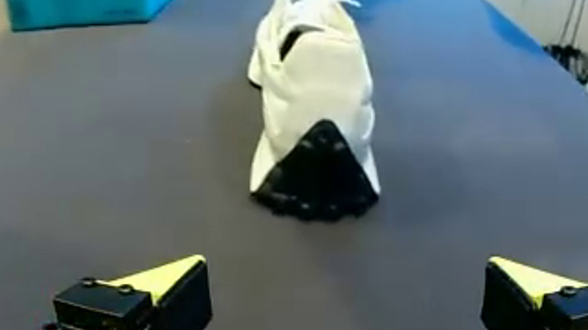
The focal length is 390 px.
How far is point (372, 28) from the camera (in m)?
0.568
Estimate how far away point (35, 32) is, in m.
0.491
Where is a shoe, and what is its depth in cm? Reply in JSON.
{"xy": [313, 167], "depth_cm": 23.3}
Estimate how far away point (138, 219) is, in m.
0.237
